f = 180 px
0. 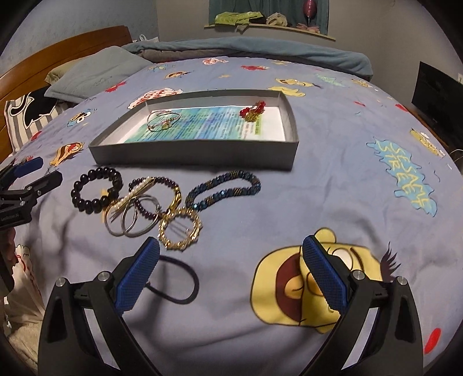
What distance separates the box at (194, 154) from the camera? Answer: 19 centimeters
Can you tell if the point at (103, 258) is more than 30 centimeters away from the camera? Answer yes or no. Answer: No
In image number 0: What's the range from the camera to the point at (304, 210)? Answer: 14 centimeters
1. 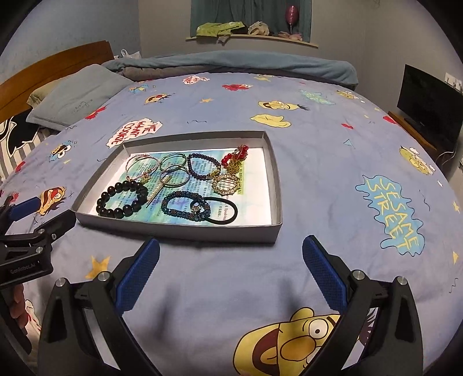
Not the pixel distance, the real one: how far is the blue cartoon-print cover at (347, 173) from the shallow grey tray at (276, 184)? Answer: 16 centimeters
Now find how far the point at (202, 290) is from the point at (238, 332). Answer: 5 centimeters
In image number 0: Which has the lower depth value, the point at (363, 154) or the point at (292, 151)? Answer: The point at (292, 151)
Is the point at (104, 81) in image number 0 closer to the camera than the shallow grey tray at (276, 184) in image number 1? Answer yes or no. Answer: No
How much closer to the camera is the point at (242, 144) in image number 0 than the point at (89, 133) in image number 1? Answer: 27 centimeters
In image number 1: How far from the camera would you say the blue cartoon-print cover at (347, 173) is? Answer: 25 centimeters
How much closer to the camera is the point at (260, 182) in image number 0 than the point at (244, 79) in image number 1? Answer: 61 centimeters
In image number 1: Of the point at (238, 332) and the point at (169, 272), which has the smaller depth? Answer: The point at (238, 332)
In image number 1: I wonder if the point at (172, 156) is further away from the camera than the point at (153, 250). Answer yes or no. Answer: Yes
